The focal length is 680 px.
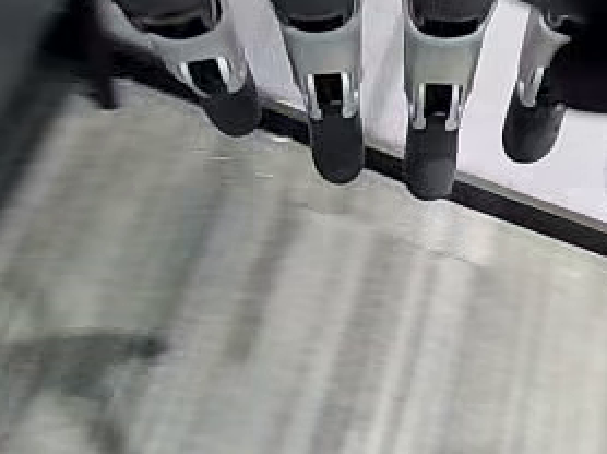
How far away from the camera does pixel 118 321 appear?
70.0 centimetres

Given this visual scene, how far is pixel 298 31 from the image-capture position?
0.459 ft

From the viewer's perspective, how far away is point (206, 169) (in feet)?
2.56

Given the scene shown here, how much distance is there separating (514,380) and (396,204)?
0.25 meters

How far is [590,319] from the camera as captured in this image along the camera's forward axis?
810 mm

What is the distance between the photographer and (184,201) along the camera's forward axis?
76.2 cm

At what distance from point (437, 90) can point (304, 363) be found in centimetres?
59.0

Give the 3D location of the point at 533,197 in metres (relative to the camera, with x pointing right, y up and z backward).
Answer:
(0.249, 0.033, -0.714)

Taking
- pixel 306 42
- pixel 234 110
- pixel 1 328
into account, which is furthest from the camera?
pixel 1 328

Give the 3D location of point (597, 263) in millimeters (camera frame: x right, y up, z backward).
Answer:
(380, -46, -840)

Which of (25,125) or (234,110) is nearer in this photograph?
(234,110)

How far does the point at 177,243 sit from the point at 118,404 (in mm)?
172

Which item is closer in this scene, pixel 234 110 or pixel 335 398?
pixel 234 110

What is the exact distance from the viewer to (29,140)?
752mm

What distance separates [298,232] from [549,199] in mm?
278

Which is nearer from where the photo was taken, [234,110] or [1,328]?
[234,110]

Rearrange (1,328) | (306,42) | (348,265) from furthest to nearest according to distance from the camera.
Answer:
1. (348,265)
2. (1,328)
3. (306,42)

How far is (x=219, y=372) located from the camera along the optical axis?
697 mm

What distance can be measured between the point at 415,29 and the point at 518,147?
0.06m

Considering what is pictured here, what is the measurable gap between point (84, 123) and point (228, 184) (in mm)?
158

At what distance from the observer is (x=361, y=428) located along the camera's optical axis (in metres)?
0.70

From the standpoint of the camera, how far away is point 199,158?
785mm

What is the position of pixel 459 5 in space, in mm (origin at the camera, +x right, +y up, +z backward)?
(28, 40, -122)
